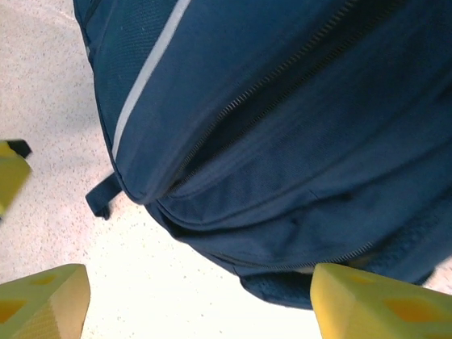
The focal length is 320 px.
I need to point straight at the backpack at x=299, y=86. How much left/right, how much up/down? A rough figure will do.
0.05 metres right, 0.04 metres up.
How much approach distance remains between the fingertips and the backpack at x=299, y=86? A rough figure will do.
0.08 metres.
